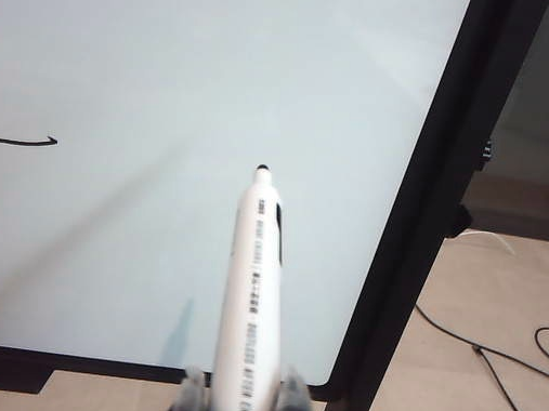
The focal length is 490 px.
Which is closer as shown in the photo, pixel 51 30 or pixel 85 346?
pixel 51 30

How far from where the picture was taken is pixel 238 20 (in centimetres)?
27.7

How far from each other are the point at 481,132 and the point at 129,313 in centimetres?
27.8

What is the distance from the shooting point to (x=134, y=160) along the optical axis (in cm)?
31.8

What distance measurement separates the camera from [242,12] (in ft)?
0.901

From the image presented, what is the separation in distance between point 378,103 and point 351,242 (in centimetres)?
10.2

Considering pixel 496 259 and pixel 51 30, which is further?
pixel 496 259

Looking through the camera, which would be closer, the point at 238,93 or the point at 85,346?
the point at 238,93

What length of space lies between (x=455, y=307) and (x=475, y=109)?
159.5 cm

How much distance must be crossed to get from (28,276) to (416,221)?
27.5 centimetres

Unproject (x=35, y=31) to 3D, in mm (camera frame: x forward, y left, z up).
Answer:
(280, 134, 98)

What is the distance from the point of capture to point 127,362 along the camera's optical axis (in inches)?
15.83

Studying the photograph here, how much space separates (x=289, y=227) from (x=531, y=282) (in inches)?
77.38

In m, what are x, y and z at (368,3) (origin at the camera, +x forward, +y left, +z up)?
(0.272, -0.052, 0.112)

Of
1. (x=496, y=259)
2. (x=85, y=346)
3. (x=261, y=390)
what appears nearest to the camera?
(x=261, y=390)

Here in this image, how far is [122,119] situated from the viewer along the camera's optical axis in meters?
0.304

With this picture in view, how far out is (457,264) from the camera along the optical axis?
1994mm

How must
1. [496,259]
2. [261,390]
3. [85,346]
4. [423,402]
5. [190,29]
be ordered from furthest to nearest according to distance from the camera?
1. [496,259]
2. [423,402]
3. [85,346]
4. [190,29]
5. [261,390]

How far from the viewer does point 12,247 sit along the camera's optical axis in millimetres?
347

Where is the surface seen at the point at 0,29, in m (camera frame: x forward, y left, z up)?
(0.279, 0.153, 0.099)

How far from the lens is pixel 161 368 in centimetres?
40.5

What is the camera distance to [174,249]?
13.80 inches

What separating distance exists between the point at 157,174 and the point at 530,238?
242.4 cm
